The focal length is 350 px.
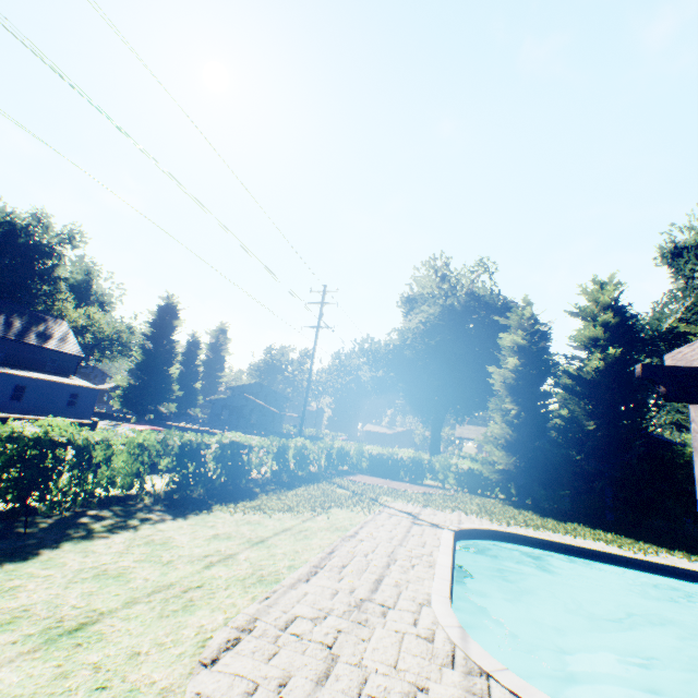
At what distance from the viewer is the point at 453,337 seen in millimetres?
36969

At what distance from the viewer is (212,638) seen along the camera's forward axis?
13.4 feet

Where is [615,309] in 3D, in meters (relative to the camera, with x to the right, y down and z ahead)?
(14.85, -2.22, 19.44)

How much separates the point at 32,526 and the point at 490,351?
42883 millimetres

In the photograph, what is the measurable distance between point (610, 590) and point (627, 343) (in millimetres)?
14134

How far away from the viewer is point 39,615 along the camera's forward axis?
4.03 m

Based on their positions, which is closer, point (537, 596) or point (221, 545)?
point (221, 545)

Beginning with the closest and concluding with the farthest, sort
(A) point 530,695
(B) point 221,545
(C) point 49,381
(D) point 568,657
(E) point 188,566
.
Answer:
(A) point 530,695 → (E) point 188,566 → (B) point 221,545 → (D) point 568,657 → (C) point 49,381

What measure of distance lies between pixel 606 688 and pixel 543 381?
1417 centimetres

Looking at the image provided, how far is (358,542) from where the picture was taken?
850 cm

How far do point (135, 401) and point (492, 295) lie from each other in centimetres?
4193

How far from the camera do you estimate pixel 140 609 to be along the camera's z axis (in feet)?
14.6

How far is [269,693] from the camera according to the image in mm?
3377

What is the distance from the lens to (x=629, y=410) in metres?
19.2

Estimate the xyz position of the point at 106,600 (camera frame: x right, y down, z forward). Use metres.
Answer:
(-3.15, 3.26, 4.53)

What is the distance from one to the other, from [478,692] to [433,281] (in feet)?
118

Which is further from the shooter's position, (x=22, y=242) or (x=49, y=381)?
(x=22, y=242)

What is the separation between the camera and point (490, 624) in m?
11.6

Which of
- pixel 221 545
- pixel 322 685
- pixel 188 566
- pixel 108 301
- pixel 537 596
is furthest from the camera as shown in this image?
pixel 108 301

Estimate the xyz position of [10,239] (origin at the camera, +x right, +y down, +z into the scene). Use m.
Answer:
(-46.94, -15.19, 48.38)

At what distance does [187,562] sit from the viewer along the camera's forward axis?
602cm

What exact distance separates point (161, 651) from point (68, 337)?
51.1 m
